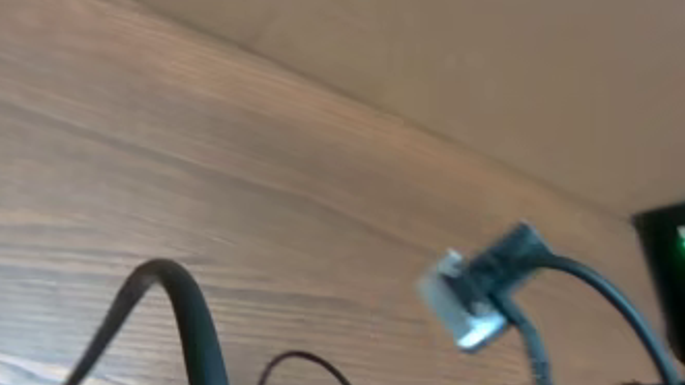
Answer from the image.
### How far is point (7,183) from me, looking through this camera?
~503 mm

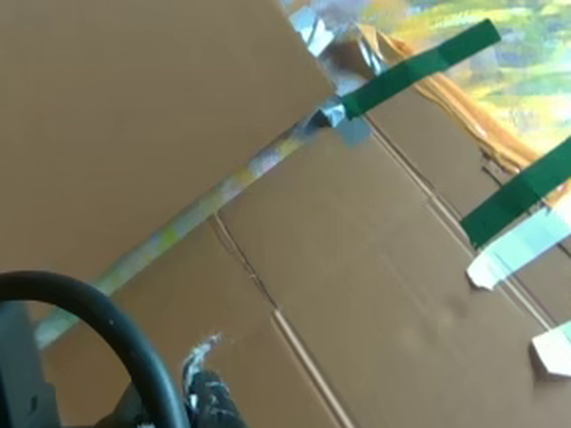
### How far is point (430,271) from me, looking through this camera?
~1004 mm

